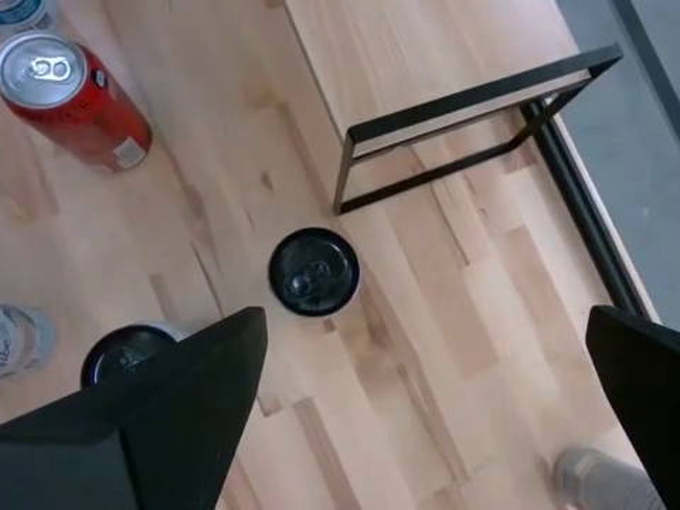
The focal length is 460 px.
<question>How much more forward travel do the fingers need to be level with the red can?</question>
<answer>roughly 21.6 cm</answer>
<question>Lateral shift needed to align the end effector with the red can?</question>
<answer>22.6 cm left</answer>
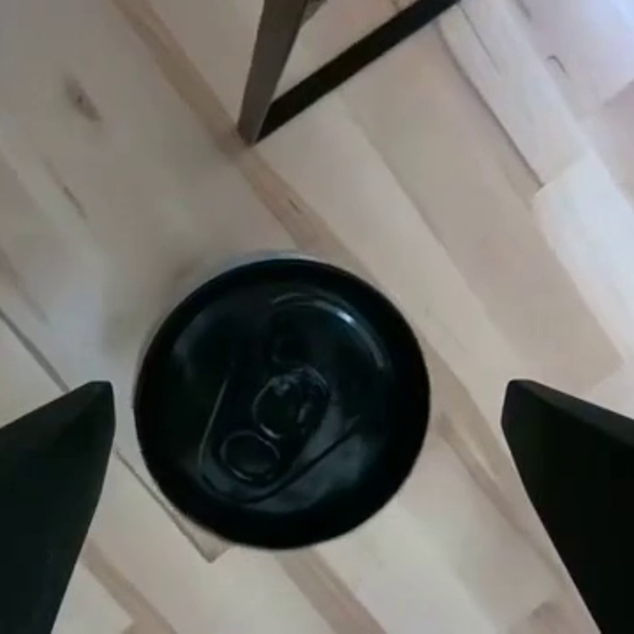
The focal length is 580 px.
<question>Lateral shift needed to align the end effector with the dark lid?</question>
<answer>0.8 cm left</answer>
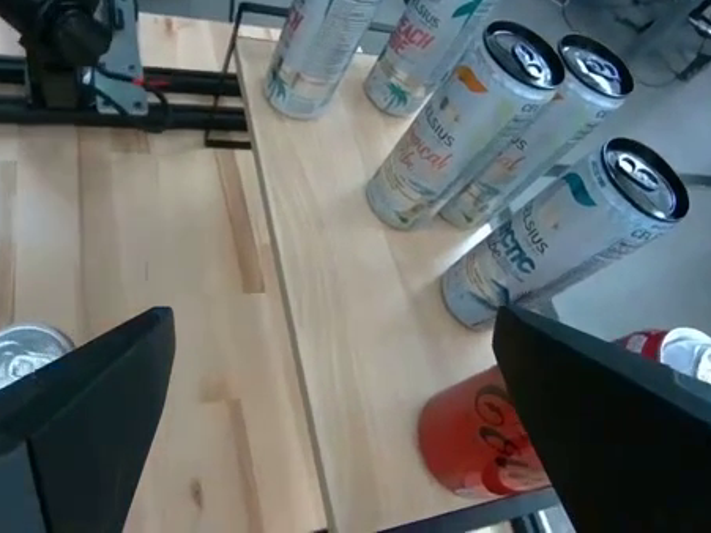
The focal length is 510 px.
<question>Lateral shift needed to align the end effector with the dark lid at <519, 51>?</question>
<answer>11.5 cm right</answer>
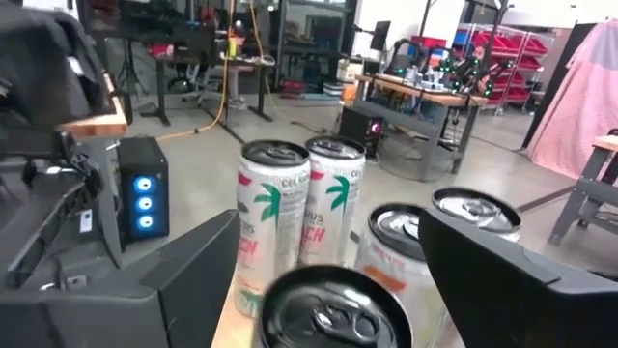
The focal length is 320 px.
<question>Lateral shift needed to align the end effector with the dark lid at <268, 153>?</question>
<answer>4.0 cm left</answer>
